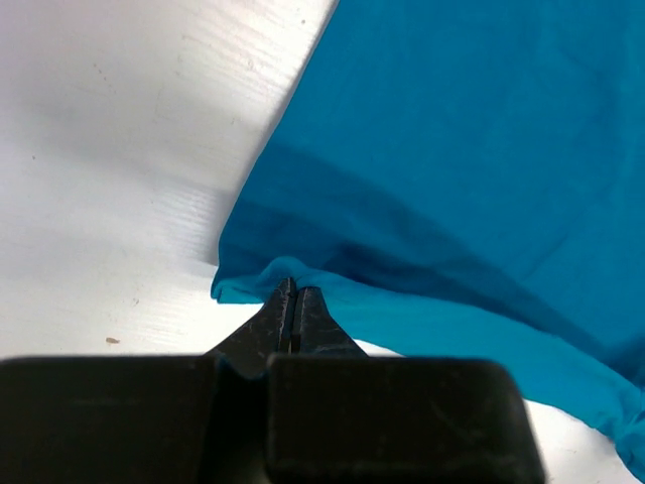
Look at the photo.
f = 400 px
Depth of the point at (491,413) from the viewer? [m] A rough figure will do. Approx. 0.03m
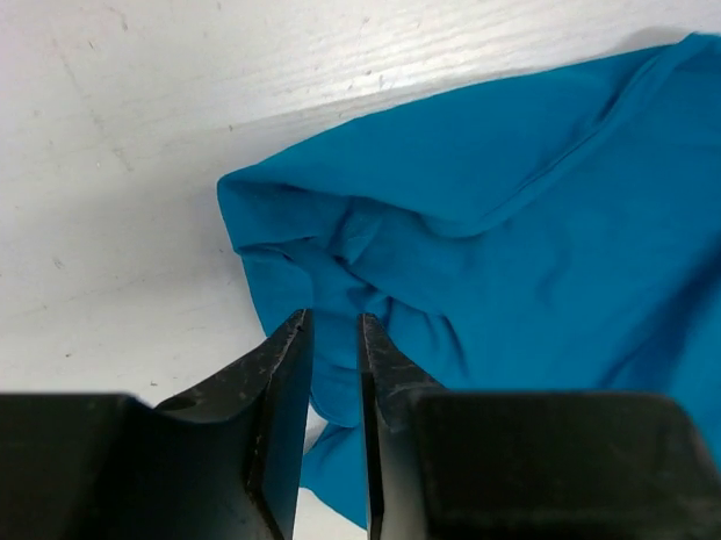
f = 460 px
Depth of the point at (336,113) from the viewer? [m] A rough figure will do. Approx. 0.22m
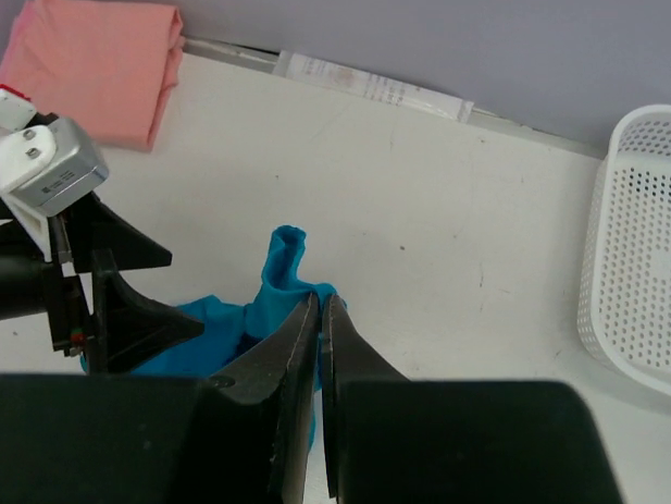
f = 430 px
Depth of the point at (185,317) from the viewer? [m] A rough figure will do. Approx. 0.32m
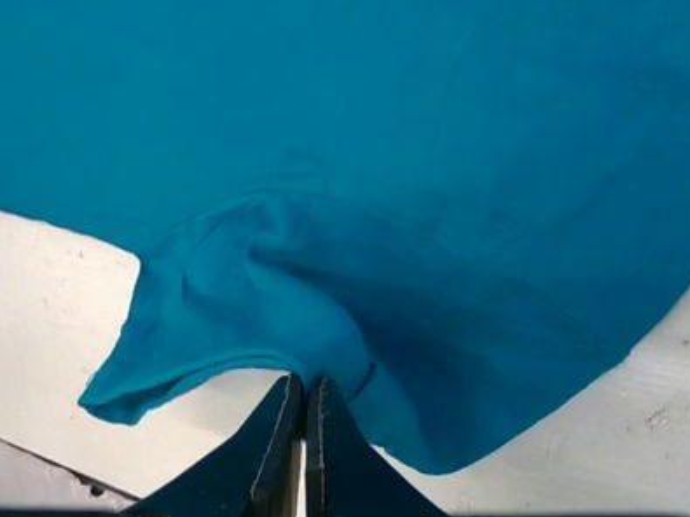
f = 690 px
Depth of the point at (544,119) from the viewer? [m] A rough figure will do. Approx. 0.20m
